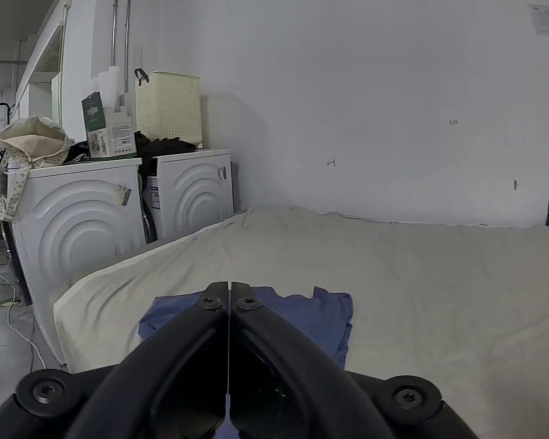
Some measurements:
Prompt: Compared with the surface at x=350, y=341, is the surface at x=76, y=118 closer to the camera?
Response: No

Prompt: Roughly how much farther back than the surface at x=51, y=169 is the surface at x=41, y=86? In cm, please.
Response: 224.6 cm

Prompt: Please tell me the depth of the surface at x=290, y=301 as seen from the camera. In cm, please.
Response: 60.5 cm

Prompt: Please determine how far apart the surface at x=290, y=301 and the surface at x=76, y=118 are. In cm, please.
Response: 215.5 cm

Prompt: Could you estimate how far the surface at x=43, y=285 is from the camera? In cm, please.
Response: 69.0 cm

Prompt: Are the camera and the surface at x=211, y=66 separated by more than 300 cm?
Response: No

